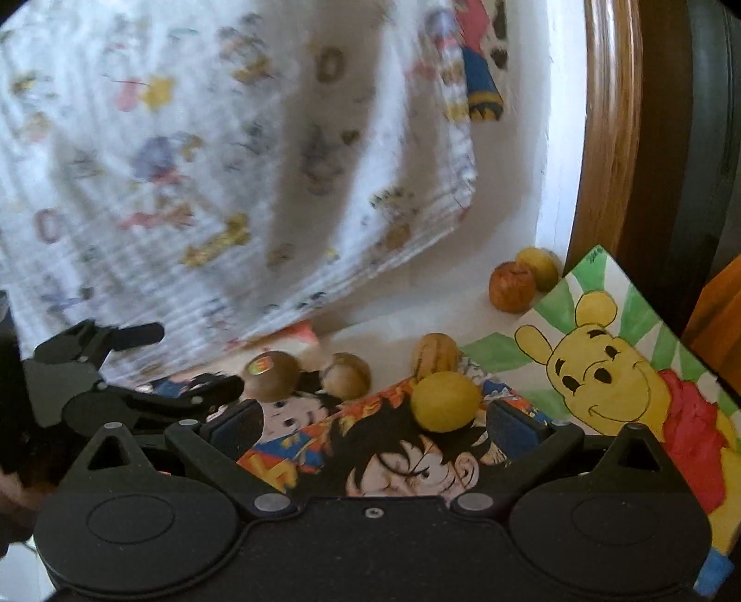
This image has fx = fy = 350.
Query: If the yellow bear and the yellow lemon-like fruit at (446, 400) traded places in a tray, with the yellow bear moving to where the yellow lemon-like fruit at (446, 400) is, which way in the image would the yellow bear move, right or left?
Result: Left.
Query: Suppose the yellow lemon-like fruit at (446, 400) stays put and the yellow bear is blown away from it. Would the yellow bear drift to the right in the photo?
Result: Yes.
